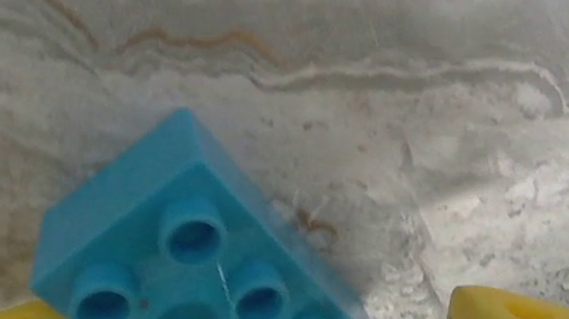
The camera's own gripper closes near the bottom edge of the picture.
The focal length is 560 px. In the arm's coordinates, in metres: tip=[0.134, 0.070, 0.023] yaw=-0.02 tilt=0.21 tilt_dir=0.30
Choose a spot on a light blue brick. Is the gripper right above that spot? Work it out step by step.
Light blue brick: pixel (210, 305)
Spot straight below the gripper: (267, 316)
Error right in the image ≈ -0.009 m
Error up in the image ≈ 0.006 m
Image right, in the arm's axes = (cos(yaw), sin(yaw)) = (cos(-0.02), sin(-0.02)) = (1.000, -0.020)
Image up, in the arm's axes = (-sin(yaw), cos(yaw)) = (0.020, 1.000)
Move = error right × image right + error up × image up = -0.009 × (1.000, -0.020) + 0.006 × (0.020, 1.000) = (-0.009, 0.006) m
Goal = tip + move = (0.134, 0.070) + (-0.009, 0.006) = (0.125, 0.076) m
Distance to move = √((-0.009)² + 0.006²) = 0.011 m
Lined up (within 0.02 m)? 0.011 < 0.02, so yes
